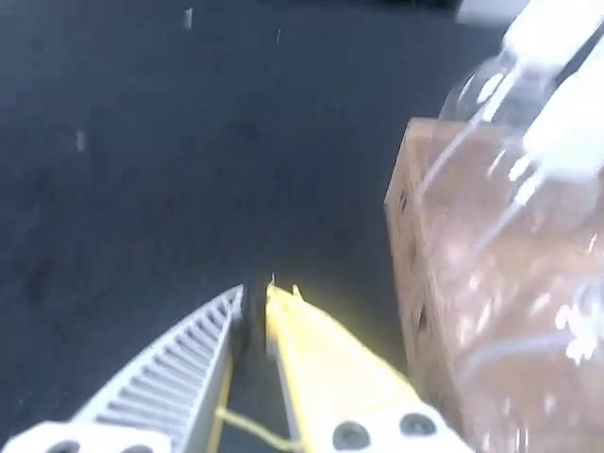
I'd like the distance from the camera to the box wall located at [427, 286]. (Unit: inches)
about 7.0 in

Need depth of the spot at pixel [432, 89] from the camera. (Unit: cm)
about 31.6 cm

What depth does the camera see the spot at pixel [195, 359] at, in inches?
about 3.7 in

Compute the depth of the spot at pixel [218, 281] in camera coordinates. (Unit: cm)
about 21.3 cm

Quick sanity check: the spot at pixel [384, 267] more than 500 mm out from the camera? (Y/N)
N

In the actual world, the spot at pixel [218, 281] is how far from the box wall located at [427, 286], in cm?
about 9.9 cm

